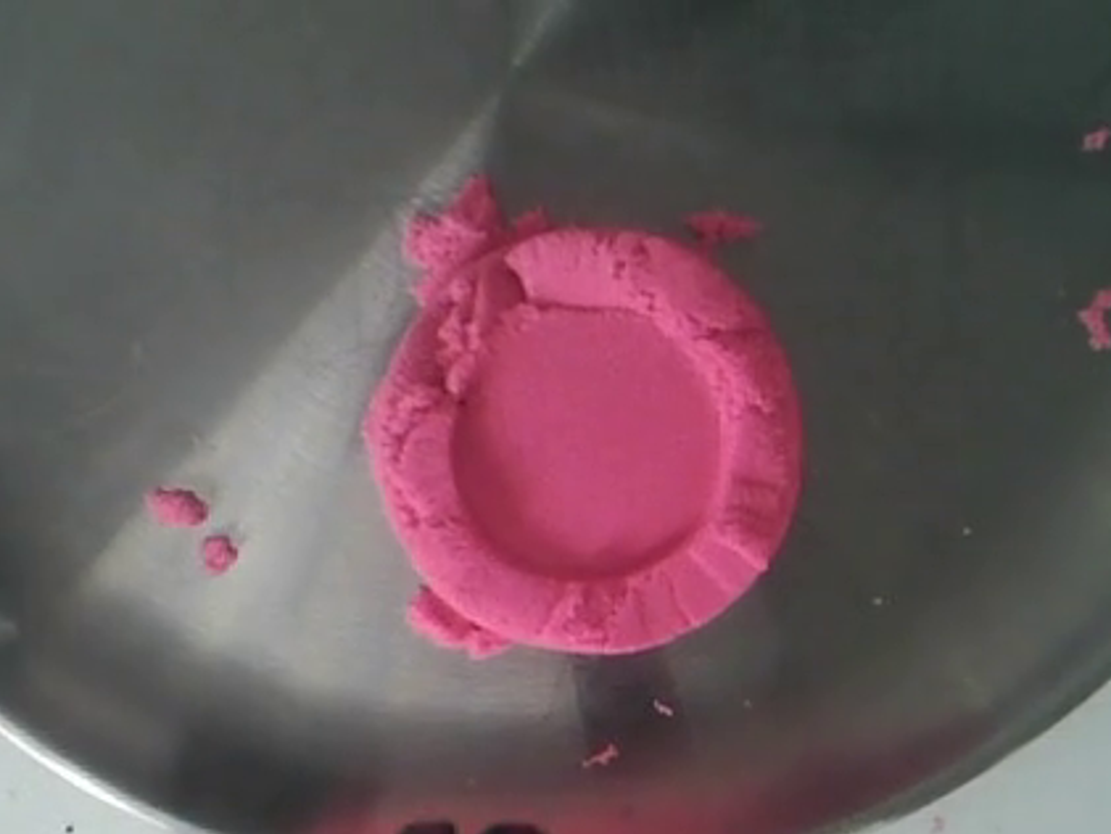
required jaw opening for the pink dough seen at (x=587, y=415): 6.2 centimetres.
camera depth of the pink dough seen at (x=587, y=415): 18.8 centimetres.
